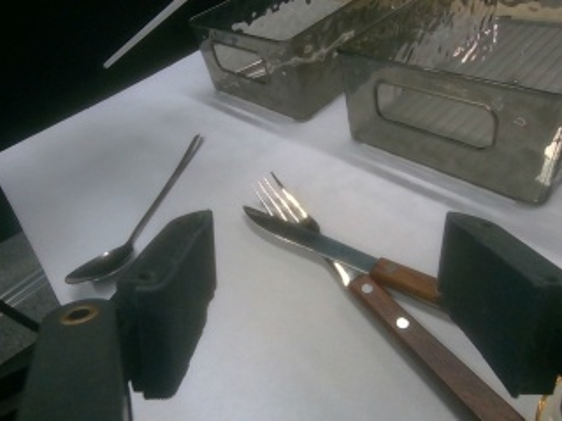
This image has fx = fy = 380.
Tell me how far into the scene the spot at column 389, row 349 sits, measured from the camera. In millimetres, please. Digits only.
188
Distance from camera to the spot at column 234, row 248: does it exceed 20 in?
No
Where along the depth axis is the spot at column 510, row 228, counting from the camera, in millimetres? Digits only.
220
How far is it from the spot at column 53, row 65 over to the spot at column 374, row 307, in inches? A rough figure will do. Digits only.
45
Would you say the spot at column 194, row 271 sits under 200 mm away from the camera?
Yes
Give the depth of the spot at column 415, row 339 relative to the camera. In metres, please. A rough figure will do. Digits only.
0.18
